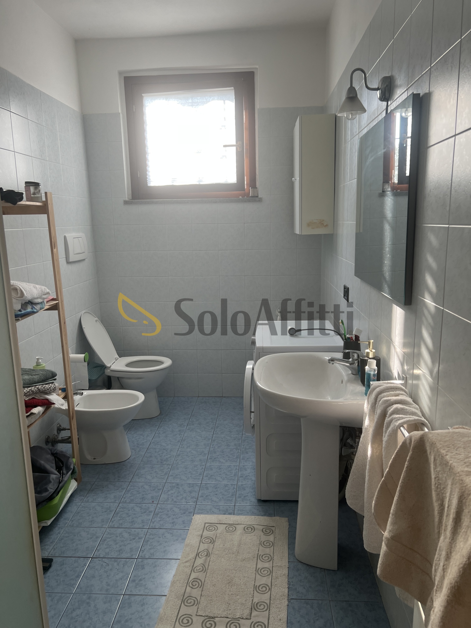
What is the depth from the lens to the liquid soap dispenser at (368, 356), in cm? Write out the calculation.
Opposite edges: (364, 341), (363, 385)
Physical size parallel to the image plane ~ 15.8 cm
Apparent size = sqrt((364 - 363)**2 + (385 - 341)**2) = 44 px
Focal length ~ 470 px
Depth = focal length * physical size / apparent size = 470 * 15.8 / 44 = 168.8 cm
